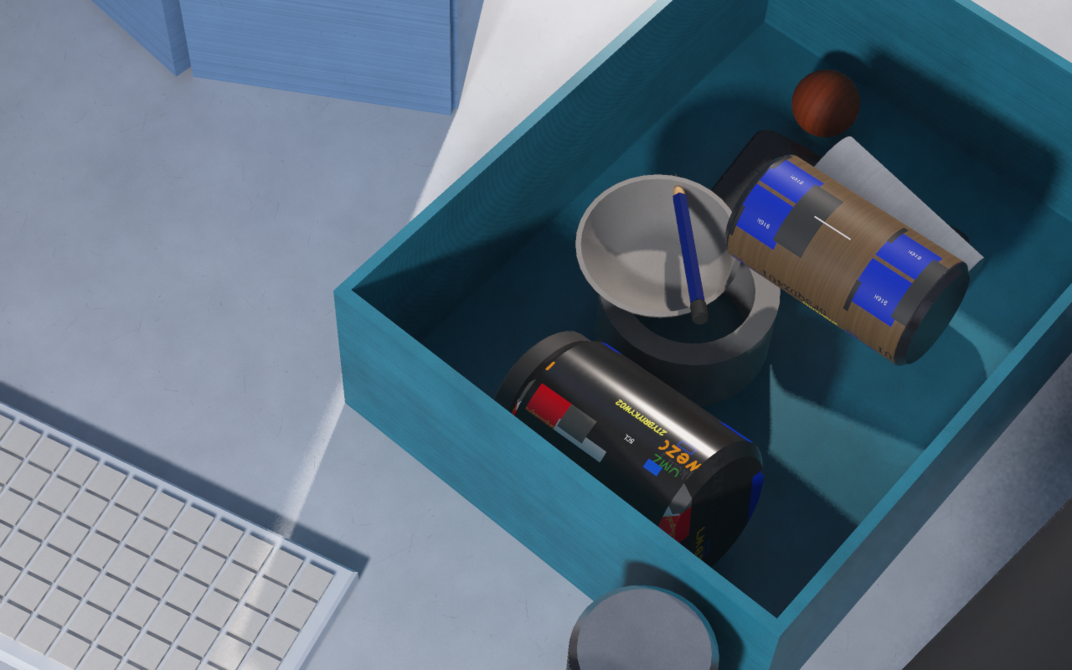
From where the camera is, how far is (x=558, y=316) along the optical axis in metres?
1.227

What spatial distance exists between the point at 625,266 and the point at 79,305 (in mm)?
328

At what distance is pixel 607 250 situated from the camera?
1186 millimetres

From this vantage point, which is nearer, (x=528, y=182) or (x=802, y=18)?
(x=528, y=182)

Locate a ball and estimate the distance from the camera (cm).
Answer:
[826,103], 127.0 cm

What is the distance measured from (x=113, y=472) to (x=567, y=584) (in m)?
0.262

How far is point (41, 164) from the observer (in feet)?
4.197

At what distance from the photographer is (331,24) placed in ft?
4.107

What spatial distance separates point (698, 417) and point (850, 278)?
0.110 m

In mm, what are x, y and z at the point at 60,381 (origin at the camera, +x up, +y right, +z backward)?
(-27, -278, -1197)

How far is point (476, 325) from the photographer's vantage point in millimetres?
1222

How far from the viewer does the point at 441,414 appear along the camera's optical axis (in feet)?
3.621

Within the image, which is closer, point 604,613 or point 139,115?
point 604,613

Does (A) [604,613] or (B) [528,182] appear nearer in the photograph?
(A) [604,613]

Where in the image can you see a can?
(846, 259)

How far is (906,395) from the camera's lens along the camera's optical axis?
1.204 metres

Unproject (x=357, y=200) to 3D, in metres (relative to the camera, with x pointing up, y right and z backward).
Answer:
(0.083, -0.111, -1.271)

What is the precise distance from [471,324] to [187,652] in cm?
26.3

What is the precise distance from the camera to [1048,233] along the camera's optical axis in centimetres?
126.9
